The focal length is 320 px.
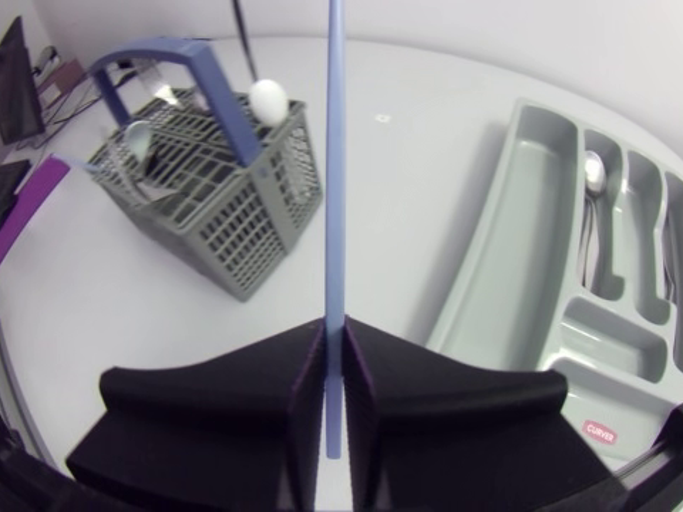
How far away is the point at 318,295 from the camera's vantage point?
0.287 metres

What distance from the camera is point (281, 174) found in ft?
0.829

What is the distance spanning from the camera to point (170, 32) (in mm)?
809

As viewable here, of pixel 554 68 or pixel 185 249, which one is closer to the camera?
pixel 185 249

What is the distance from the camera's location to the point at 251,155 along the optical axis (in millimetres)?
206

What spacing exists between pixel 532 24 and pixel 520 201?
0.371 metres

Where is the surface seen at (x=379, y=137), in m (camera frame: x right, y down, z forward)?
(0.048, -0.151, 0.390)

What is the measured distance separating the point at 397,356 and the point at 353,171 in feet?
1.054

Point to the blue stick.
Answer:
[335,169]

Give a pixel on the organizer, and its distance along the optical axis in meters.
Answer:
[495,242], 0.288 meters

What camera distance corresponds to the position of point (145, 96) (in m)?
0.614

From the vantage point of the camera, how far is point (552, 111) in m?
0.302

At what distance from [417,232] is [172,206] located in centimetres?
21.9

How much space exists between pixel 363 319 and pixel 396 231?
9.5cm

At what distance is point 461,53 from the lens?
19.96 inches

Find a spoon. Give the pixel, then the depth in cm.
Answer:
(594, 169), 28.7 cm

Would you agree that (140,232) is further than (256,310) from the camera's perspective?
Yes

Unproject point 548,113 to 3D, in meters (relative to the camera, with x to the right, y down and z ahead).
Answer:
(0.253, -0.170, 0.307)

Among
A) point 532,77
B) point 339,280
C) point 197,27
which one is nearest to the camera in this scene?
point 339,280

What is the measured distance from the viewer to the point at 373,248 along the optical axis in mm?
305
